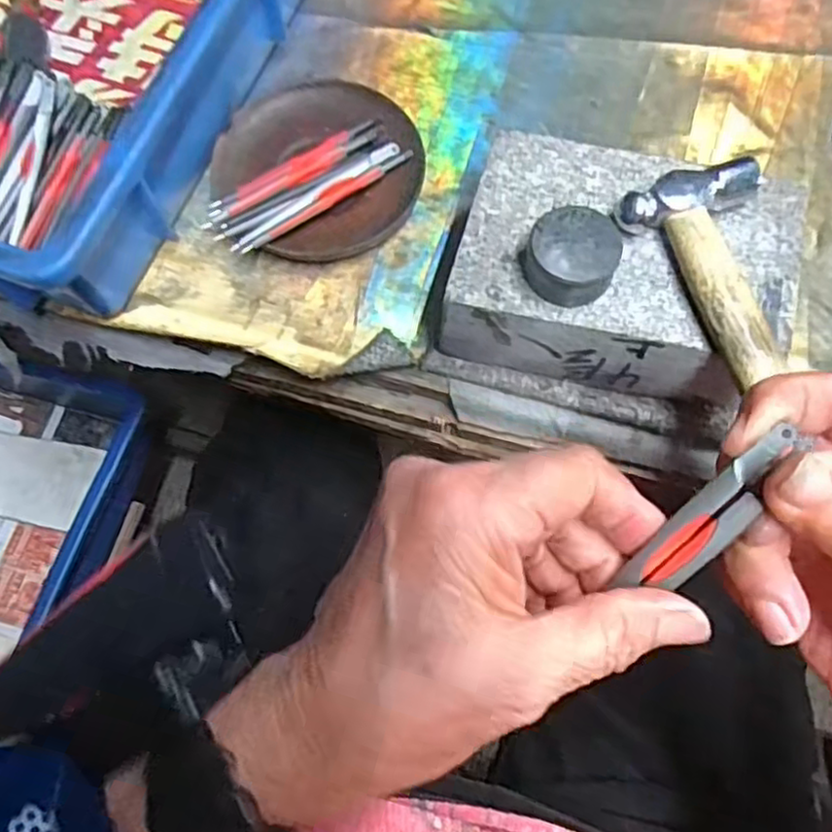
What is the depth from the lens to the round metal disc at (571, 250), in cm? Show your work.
Edges: (519, 255), (622, 255)
True size parallel to the image plane ≈ 4.4 cm
Apparent size = 622 - 519 = 103 px
Focal length ≈ 690 px
Depth = focal length * true size / apparent size = 690 * 4.4 / 103 = 29.5 cm
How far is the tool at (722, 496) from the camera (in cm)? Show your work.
Edges: (616, 587), (794, 426)
True size parallel to the image plane ≈ 6.7 cm
Apparent size = sqrt((794 - 616)^2 + (587 - 426)^2) = 240 px
Depth = focal length * true size / apparent size = 690 * 6.7 / 240 = 19.3 cm
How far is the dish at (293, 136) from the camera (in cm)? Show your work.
Edges: (209, 172), (425, 172)
True size parallel to the image plane ≈ 12.0 cm
Apparent size = 425 - 209 = 216 px
Depth = focal length * true size / apparent size = 690 * 12.0 / 216 = 38.3 cm
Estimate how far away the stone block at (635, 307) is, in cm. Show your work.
Edges: (460, 239), (795, 305)
True size parallel to the image plane ≈ 16.4 cm
Apparent size = sqrt((795 - 460)^2 + (305 - 239)^2) = 341 px
Depth = focal length * true size / apparent size = 690 * 16.4 / 341 = 33.2 cm
